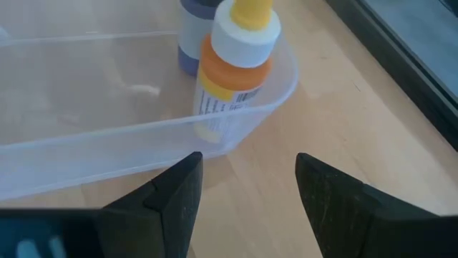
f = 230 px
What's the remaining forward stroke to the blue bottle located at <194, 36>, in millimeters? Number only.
82
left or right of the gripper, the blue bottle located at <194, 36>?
left
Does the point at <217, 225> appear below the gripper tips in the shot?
yes
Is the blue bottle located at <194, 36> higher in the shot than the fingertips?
yes
